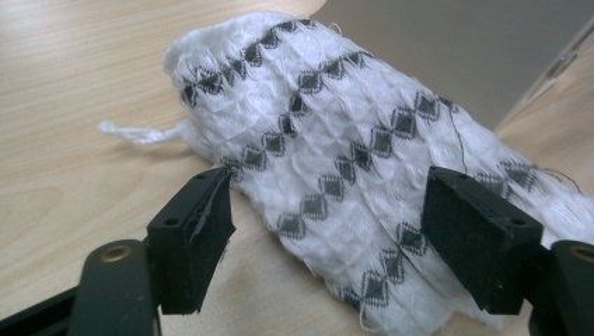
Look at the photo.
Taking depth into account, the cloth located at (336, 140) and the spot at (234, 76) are 47 millimeters apart.
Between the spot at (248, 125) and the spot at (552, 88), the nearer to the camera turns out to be the spot at (248, 125).
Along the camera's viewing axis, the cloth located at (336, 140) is 103 millimeters out.
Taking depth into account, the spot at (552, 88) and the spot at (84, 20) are 307 millimeters apart.
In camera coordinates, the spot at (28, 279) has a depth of 117 millimeters.
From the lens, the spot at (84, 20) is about 208 millimeters away.
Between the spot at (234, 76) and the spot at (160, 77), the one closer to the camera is the spot at (234, 76).
